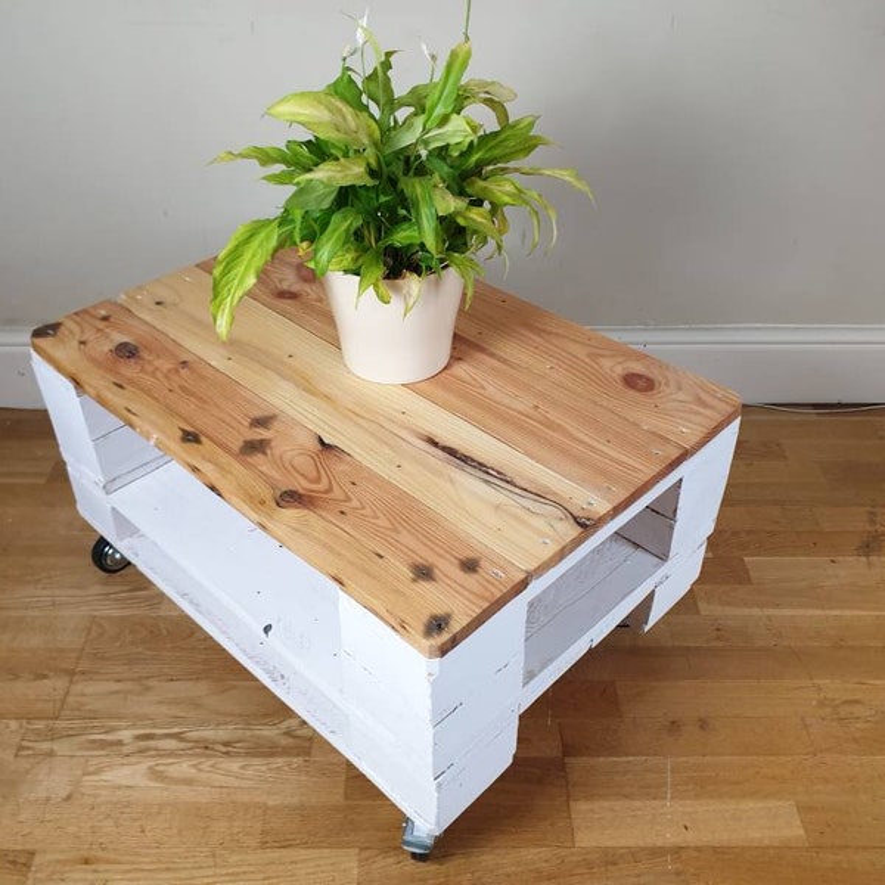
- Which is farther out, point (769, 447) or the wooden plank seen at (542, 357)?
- Point (769, 447) is more distant.
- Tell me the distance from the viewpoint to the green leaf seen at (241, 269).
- It's about 1.85 m away.
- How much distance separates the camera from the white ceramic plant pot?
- Somewhere near 1.90 m.
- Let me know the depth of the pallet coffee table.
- That's 1.80 m.
